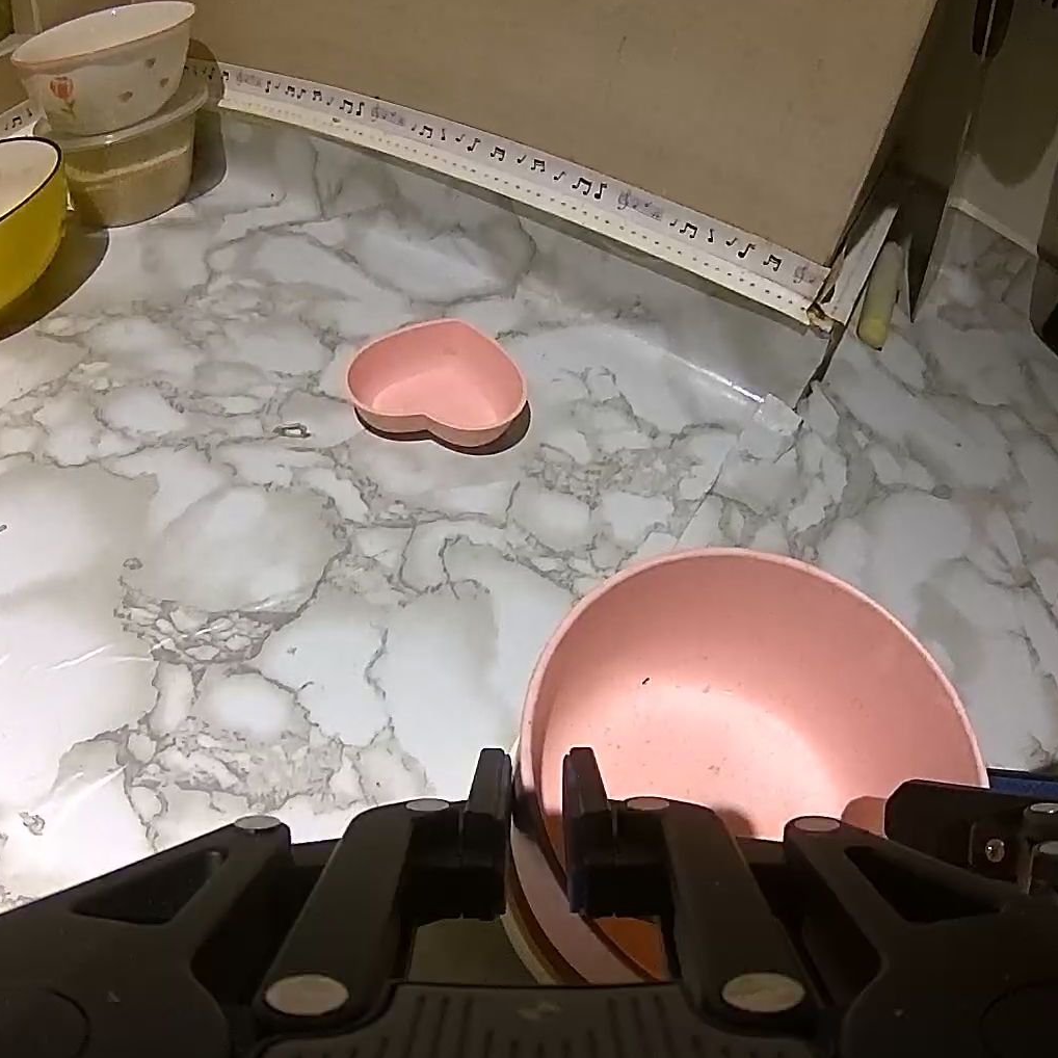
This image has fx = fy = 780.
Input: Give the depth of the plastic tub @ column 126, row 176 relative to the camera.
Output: 36.7 centimetres.
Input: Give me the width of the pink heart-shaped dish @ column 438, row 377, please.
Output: 7.6 centimetres.
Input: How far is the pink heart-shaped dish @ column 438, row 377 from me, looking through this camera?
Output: 33.9 centimetres.
